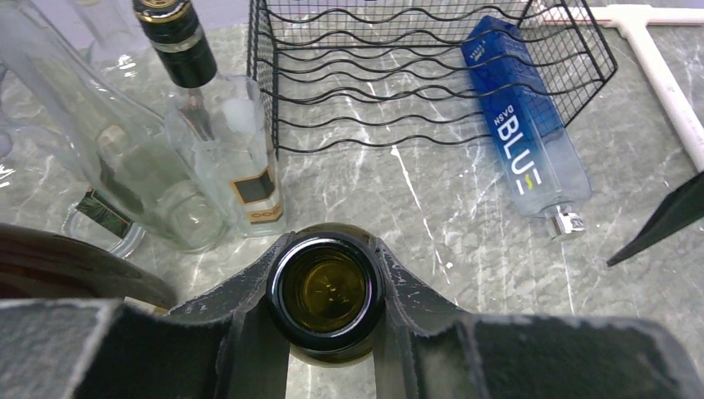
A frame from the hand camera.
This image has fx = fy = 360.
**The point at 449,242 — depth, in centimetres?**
About 42.8 centimetres.

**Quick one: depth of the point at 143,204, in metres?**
Depth: 0.298 metres.

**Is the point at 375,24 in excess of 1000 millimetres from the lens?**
Nope.

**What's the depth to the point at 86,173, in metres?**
Roughly 0.260 metres from the viewpoint.

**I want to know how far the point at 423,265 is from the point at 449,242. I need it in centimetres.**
That's roughly 4.4 centimetres.

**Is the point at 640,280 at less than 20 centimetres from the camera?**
Nope.

